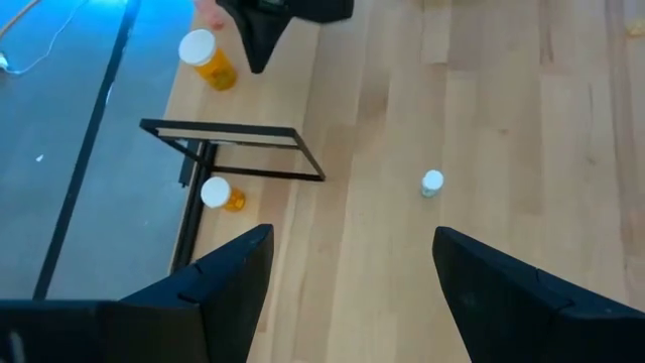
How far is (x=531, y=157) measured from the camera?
0.48m

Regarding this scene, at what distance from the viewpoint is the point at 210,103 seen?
431mm

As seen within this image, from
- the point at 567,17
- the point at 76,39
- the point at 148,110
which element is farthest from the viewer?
the point at 76,39

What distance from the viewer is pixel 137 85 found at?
1719 millimetres

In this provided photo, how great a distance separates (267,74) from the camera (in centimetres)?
42.8

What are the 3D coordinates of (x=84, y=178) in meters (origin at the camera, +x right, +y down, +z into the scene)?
(-1.199, -0.030, 1.607)

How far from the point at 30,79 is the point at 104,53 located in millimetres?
475

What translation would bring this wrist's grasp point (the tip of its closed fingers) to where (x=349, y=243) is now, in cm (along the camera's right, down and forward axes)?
(2.6, 6.9, 38.4)

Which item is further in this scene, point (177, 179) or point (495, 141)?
point (177, 179)

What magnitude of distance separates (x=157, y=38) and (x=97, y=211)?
0.98 metres

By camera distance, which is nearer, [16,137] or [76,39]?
[16,137]

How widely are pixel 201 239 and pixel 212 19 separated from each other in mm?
335

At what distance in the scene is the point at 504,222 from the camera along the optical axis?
46.2 centimetres

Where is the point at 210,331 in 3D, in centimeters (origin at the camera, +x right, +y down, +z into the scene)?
(-2.2, 2.8, 6.2)

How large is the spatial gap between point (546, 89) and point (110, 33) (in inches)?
87.48

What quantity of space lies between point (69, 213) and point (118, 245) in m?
0.35

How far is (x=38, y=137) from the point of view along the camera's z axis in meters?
1.74

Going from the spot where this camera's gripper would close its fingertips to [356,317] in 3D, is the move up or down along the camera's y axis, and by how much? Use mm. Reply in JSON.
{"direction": "down", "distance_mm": 169}

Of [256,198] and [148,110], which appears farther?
[148,110]

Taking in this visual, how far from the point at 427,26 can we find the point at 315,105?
0.24 metres

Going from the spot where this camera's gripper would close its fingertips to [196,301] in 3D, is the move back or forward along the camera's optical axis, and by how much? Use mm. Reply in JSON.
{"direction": "back", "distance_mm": 51}

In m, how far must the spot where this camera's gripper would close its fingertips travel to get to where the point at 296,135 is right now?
0.27

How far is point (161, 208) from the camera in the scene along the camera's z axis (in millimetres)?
1483

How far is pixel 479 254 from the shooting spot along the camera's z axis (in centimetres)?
8.1

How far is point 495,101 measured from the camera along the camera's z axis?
514mm

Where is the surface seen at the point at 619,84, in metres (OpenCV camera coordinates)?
(0.445, -0.152, 0.488)

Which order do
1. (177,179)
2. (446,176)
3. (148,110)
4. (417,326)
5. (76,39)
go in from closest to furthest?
(417,326) < (446,176) < (177,179) < (148,110) < (76,39)
